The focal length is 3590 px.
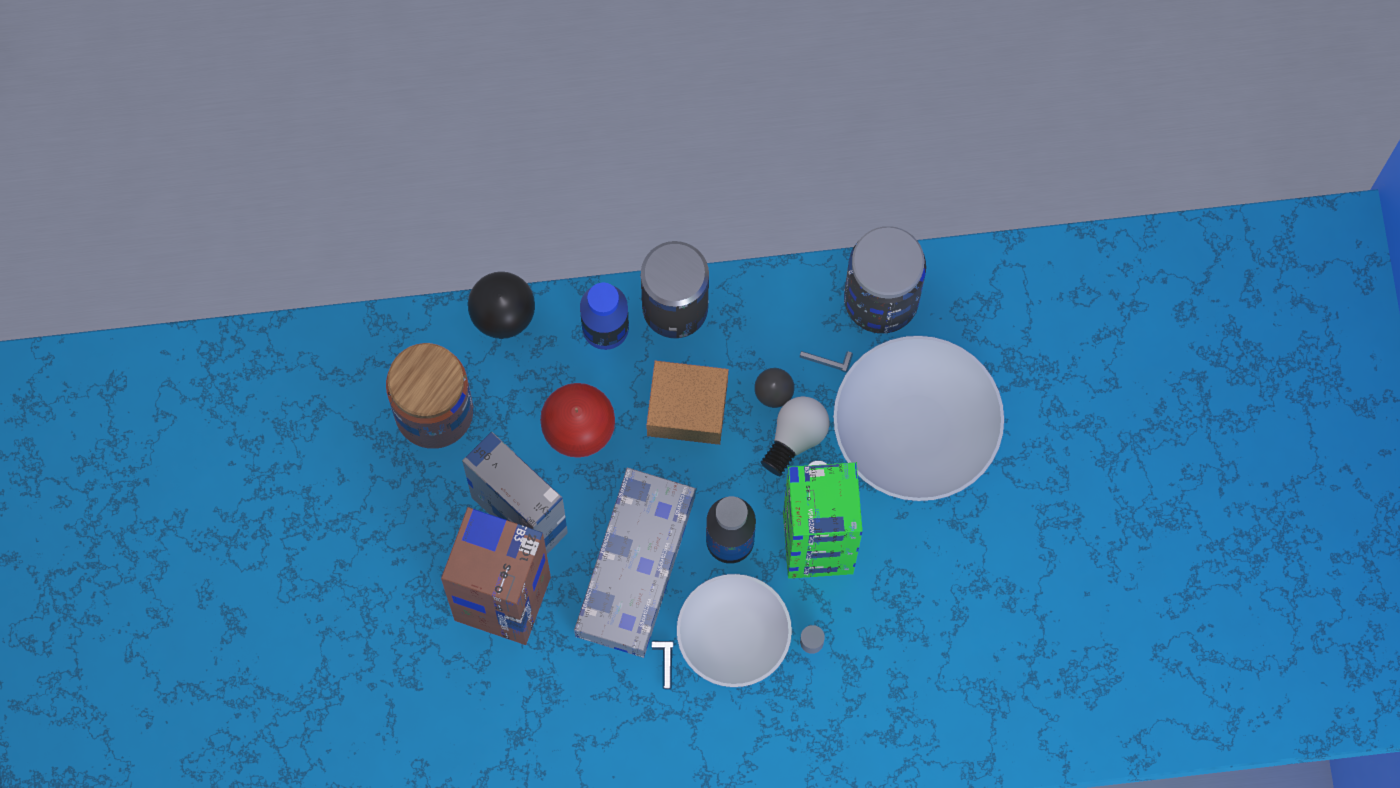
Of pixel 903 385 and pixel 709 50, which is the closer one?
pixel 903 385

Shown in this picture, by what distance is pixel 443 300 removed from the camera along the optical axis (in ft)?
11.764

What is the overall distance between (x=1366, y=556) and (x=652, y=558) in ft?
2.300

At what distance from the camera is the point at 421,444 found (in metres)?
3.529

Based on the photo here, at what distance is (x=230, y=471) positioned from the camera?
354.0 cm

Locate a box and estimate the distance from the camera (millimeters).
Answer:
[635, 562], 3480 millimeters

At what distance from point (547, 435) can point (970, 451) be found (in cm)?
41.7

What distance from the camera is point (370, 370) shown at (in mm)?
3567

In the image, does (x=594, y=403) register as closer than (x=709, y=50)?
Yes

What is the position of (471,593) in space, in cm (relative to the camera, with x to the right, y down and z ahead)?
(-21.2, 18.5, 332.8)

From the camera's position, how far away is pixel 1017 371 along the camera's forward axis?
356.9 cm

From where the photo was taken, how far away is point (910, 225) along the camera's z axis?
14.311ft

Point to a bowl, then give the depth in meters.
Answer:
[734, 630], 3.496 meters

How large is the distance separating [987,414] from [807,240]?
863 millimetres

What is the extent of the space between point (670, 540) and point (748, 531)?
0.306 feet

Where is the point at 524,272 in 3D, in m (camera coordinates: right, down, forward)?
(-0.212, -0.147, 4.345)

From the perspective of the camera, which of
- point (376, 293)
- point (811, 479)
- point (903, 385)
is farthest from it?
point (376, 293)

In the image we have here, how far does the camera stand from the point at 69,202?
4366 mm

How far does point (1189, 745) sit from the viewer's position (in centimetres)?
347.3
